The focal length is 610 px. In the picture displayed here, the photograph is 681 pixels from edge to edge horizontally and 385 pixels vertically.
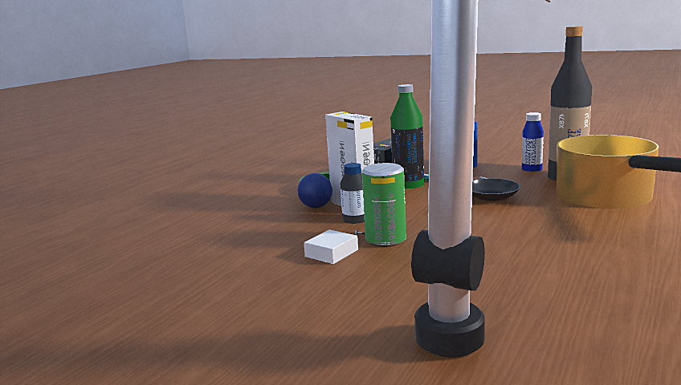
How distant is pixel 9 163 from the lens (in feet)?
5.674

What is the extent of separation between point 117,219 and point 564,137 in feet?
2.921

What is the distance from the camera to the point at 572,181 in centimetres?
108.9

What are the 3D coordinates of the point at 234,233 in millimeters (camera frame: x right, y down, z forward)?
(-186, 71, 1064)

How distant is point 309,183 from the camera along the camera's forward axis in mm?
1134

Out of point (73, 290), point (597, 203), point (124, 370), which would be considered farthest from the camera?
point (597, 203)

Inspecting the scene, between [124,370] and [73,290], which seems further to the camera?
[73,290]

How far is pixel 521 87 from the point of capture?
8.147 ft

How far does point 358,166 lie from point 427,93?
1529 mm

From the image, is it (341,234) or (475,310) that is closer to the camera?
(475,310)

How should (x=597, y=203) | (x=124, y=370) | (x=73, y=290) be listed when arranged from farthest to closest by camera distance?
(x=597, y=203) > (x=73, y=290) > (x=124, y=370)

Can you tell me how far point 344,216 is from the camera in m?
1.078

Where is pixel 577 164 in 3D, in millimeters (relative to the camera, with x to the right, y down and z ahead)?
(417, -50, 1071)

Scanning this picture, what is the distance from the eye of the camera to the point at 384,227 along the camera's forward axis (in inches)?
37.22

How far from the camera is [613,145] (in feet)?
3.870

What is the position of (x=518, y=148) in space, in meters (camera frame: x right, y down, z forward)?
(0.443, -0.109, 1.511)

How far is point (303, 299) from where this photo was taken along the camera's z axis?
80.4 cm

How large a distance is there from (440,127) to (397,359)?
0.253 meters

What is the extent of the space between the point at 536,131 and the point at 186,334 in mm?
868

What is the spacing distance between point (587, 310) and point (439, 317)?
20.2 centimetres

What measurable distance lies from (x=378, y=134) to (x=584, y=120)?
0.701 m

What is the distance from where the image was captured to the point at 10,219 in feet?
4.011
